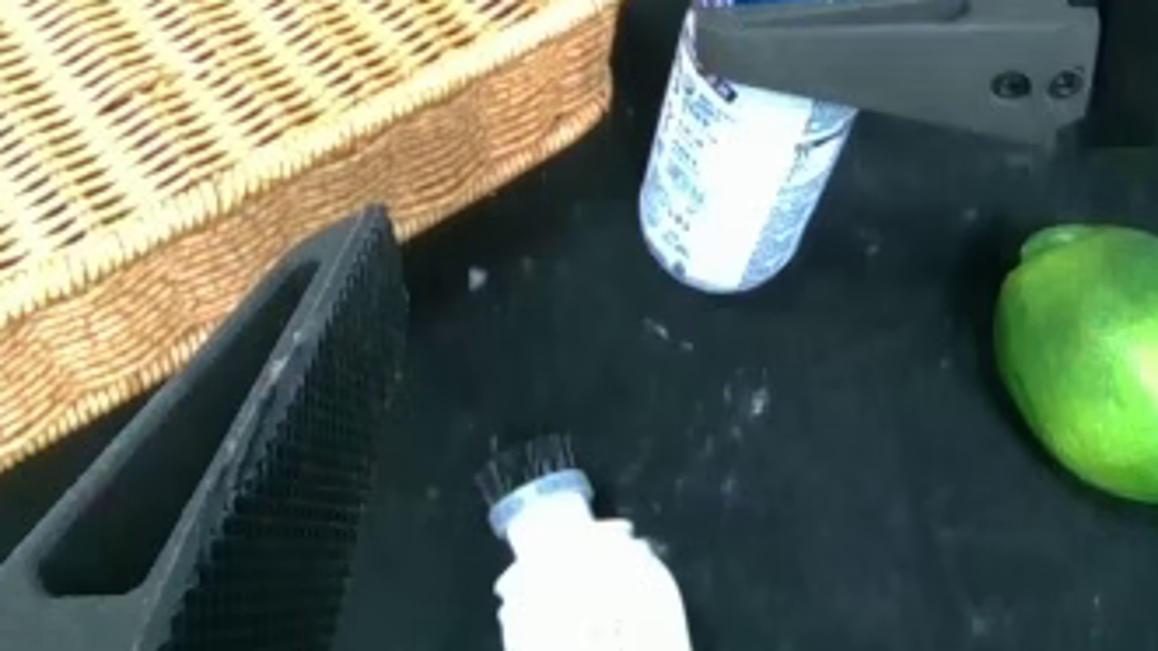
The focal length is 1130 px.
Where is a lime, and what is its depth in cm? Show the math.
Location: (1117, 341)
Edge pixels: (1119, 229), (1119, 495)
Size in the image = 495 − 229 = 266 px
Real size ≈ 7.4 cm
Distance from the camera = focal length × real size / size in the image = 1130 × 7.4 / 266 = 31.4 cm
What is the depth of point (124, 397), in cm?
29.6
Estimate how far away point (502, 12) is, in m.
0.376
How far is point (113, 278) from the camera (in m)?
0.254
